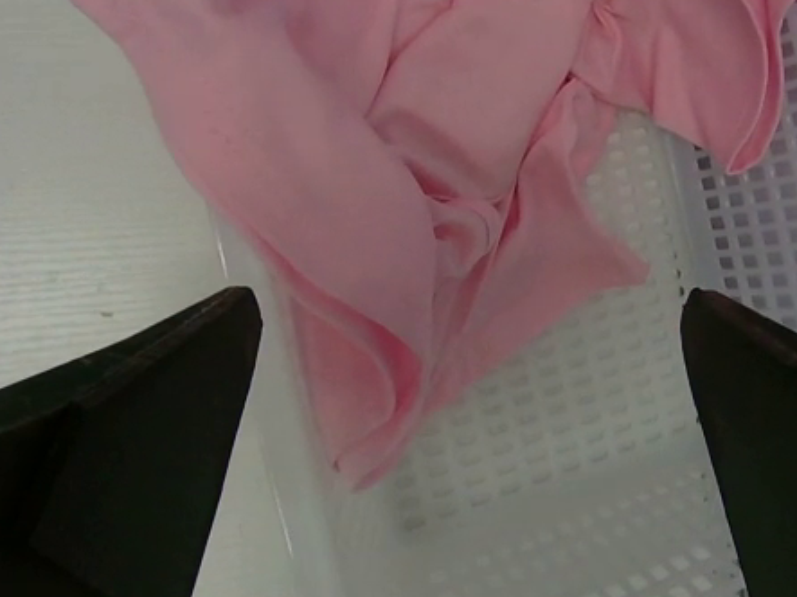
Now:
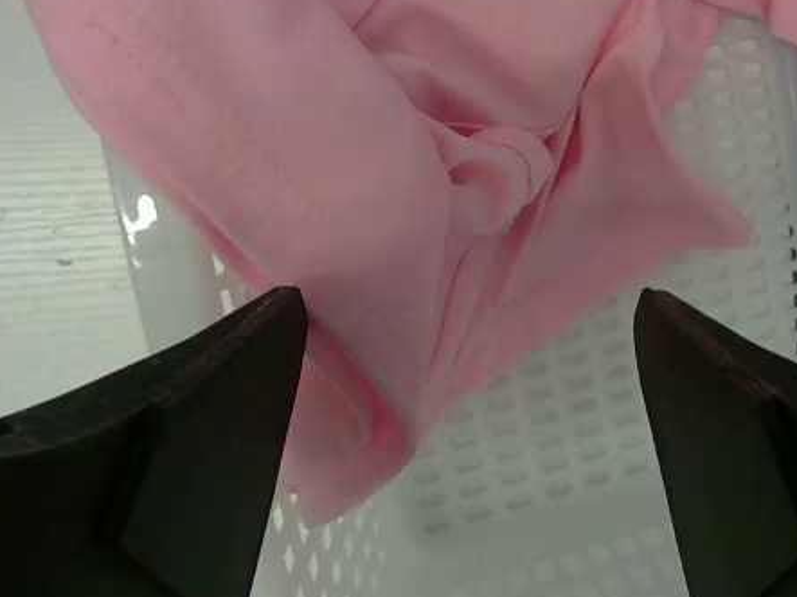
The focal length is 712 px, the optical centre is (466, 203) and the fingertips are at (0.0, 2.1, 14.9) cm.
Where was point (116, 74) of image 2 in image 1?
[228, 165]
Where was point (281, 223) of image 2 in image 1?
[335, 266]
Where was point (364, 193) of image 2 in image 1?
[384, 242]
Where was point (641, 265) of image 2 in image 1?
[568, 302]
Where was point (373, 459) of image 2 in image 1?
[395, 435]
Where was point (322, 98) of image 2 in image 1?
[356, 177]
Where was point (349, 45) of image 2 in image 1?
[371, 139]
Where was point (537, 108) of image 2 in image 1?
[488, 183]
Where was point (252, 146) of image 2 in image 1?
[313, 211]
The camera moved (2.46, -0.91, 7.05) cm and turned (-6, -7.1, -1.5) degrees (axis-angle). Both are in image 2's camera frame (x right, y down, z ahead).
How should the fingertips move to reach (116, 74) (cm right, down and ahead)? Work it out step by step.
Same point in image 1: (228, 165)
Lens distortion: small
Corrected for the turn = (228, 165) rotated by (6, 7.1, 1.5) degrees = (323, 87)
Disparity in x = 323 - 116 = 207 px
Pixels from centre = 323 - 466 = -143 px
Depth = (focal length · move right - pixels from centre · move ahead) / disparity = (712 · 2.46 - (-143) · 7.05) / 207 = (1751.52 - (-1008.15)) / 207 = 2759.67 / 207 = 13.3 cm
Right of the camera = (x - centre x) · depth / focal length = (116 - 466) · 13.3 / 712 = -6.5 cm
Down from the camera = (y - centre y) · depth / focal length = (74 - 203) · 13.3 / 712 = -2.4 cm
Offset = (right, down, depth) - fingertips = (-6.5, -2.4, 13.3) - (0.0, 2.1, 14.9) = (-6.5, -4.5, -1.6) cm
Would closing now pinch that exact spot? no
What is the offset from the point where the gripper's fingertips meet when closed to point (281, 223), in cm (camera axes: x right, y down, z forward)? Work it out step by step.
Same point in image 1: (335, 266)
Lens distortion: small
Corrected for the turn = (335, 266) rotated by (6, 7.1, 1.5) degrees = (424, 189)
Disparity in x = 424 - 281 = 143 px
Pixels from centre = 424 - 466 = -42 px
Depth = (focal length · move right - pixels from centre · move ahead) / disparity = (712 · 2.46 - (-42) · 7.05) / 143 = (1751.52 - (-296.1)) / 143 = 2047.62 / 143 = 14.3 cm
Right of the camera = (x - centre x) · depth / focal length = (281 - 466) · 14.3 / 712 = -3.7 cm
Down from the camera = (y - centre y) · depth / focal length = (223 - 203) · 14.3 / 712 = 0.4 cm
Offset = (right, down, depth) - fingertips = (-3.7, 0.4, 14.3) - (0.0, 2.1, 14.9) = (-3.7, -1.7, -0.6) cm
Would closing now pinch that exact spot? maybe
